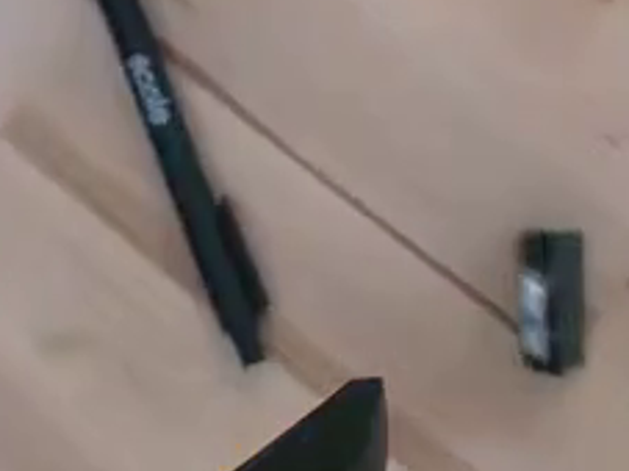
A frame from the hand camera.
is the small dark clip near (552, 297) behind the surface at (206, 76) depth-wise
no
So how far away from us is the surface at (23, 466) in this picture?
25.3 cm
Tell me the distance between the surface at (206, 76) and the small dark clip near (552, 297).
10.5 cm
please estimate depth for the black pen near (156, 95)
23.4 cm
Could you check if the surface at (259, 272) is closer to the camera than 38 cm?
yes
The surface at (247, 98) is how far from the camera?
23.6 cm
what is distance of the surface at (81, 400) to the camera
24.8 cm
